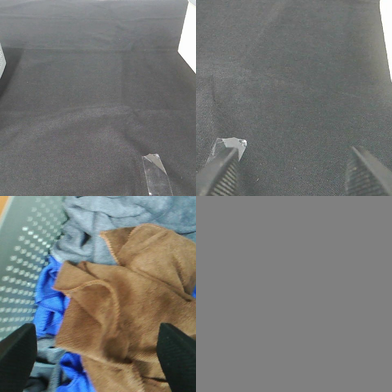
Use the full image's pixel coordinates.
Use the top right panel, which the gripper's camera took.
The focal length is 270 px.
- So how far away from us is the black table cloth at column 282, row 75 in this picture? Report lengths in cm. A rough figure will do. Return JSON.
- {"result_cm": 39}
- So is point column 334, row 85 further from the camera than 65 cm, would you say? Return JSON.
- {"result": false}
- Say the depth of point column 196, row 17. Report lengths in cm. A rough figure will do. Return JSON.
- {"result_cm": 48}
